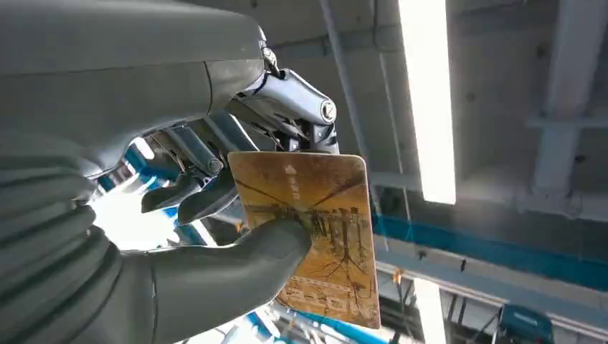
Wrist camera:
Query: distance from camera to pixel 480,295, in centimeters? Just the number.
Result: 207.0
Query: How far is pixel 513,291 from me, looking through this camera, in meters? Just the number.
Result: 2.006
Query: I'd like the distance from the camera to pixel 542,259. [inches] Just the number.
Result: 75.2
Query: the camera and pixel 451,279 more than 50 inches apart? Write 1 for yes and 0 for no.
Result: 1
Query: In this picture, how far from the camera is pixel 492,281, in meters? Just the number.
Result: 2.085
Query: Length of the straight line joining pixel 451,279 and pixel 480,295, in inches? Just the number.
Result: 7.8
